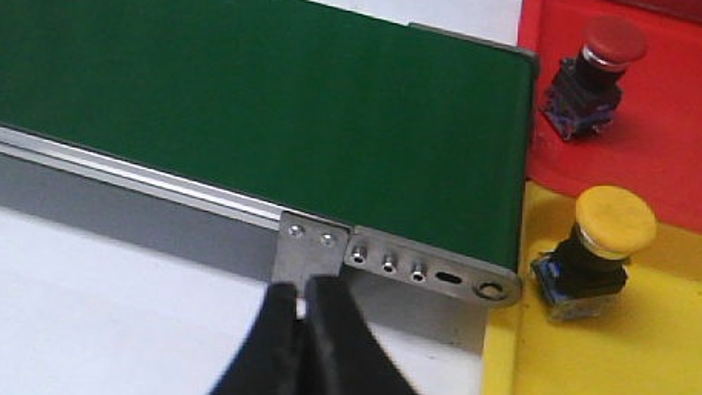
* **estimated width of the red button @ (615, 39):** 4cm
